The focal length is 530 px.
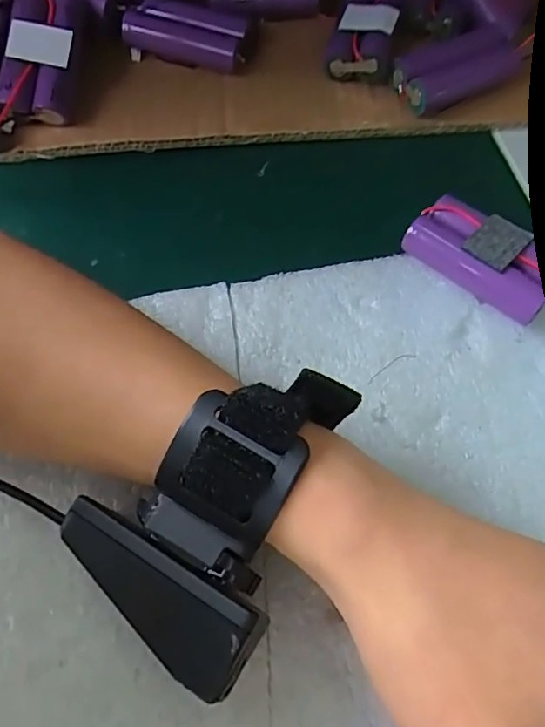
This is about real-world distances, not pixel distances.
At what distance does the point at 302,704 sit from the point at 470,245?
186 millimetres

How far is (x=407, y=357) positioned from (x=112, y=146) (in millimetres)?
193

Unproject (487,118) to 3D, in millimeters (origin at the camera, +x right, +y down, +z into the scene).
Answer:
(121, -138, 300)

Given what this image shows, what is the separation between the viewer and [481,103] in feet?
0.98

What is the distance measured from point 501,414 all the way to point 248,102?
21.0 cm

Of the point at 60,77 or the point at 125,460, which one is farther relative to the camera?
the point at 60,77

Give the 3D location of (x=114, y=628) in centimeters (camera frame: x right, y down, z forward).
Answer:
(-5.4, 9.1, 18.3)

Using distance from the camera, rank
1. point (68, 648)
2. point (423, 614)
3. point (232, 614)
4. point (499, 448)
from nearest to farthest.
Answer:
point (423, 614) < point (232, 614) < point (68, 648) < point (499, 448)

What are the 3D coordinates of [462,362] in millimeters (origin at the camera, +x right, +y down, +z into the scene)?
(80, -1, 223)

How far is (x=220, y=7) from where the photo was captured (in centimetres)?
30.6

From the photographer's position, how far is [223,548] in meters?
0.16

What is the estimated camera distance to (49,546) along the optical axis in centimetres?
19.7

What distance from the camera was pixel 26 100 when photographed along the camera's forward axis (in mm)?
270

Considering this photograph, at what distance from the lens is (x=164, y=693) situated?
176 millimetres

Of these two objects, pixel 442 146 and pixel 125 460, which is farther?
pixel 442 146

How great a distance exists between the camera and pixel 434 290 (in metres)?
0.24

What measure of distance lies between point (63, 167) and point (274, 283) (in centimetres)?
14.4

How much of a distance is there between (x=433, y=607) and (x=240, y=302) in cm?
15.0

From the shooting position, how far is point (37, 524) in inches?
7.86

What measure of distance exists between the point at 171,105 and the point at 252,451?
0.743ft

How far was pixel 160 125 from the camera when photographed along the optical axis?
0.28 meters

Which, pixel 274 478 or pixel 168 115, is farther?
pixel 168 115

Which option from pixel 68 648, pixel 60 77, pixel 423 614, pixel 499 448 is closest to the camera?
pixel 423 614
